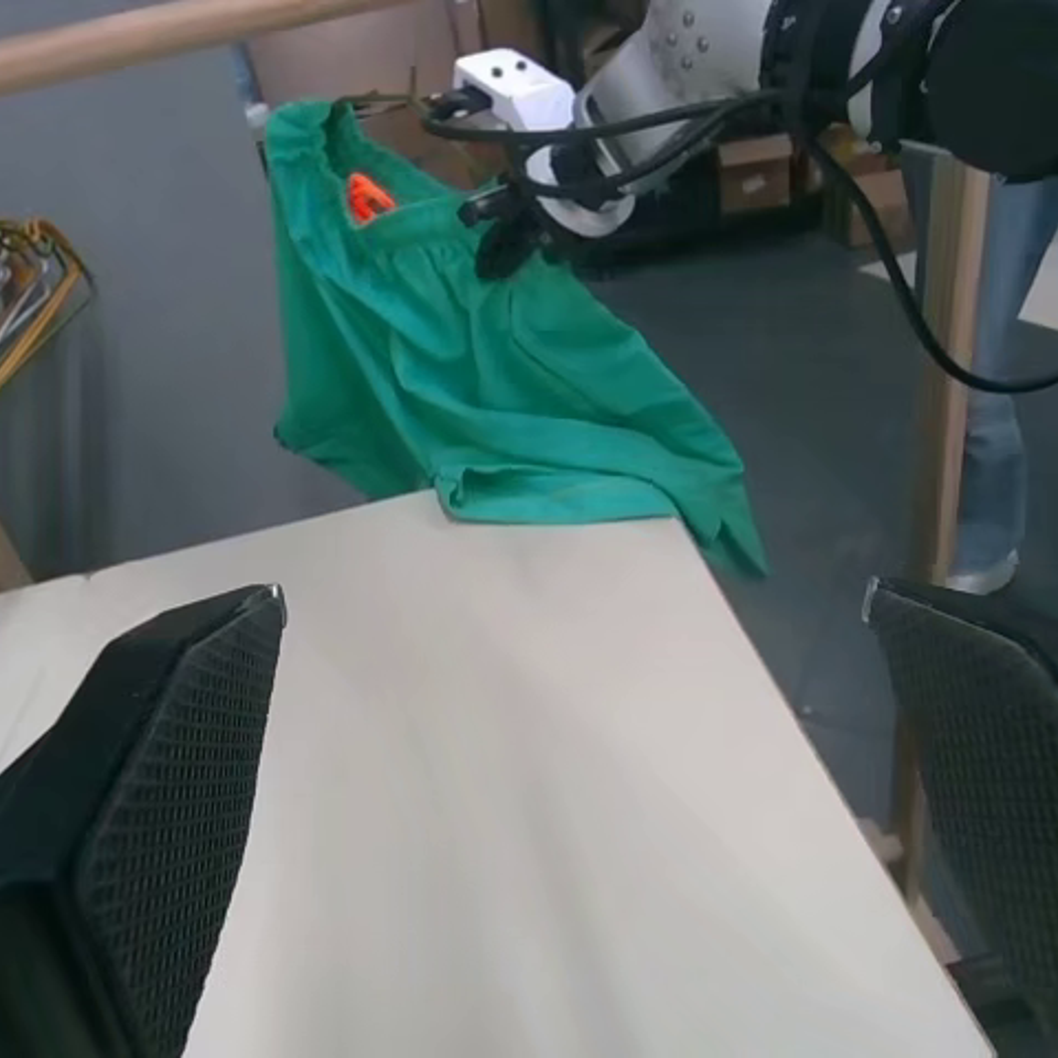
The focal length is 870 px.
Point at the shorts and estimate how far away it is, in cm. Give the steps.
Location: (463, 375)
Edge pixels: (275, 246), (769, 567)
Span in the image = √((769 - 275)² + (567 - 246)²) = 589 px
Physical span ≈ 40.2 cm
Depth = focal length × physical span / span in the image = 870 × 40.2 / 589 = 59.4 cm
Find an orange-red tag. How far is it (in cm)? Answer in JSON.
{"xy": [364, 195], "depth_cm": 55.9}
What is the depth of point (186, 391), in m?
0.826
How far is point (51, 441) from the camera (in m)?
0.806
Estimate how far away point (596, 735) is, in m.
0.393
